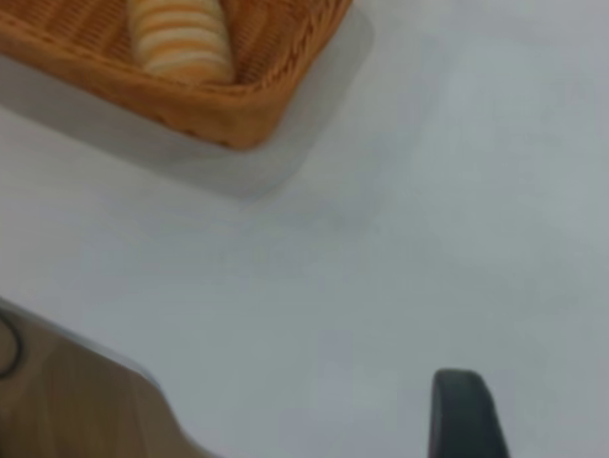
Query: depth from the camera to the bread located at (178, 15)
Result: Around 0.504 m.
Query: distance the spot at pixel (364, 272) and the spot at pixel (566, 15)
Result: I'd say 0.286 m.
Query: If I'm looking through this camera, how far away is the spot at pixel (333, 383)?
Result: The spot at pixel (333, 383) sits about 0.433 m away.
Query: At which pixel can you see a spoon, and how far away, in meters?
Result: This image doesn't seem to have a spoon in it.
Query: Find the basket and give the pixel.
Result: (221, 115)
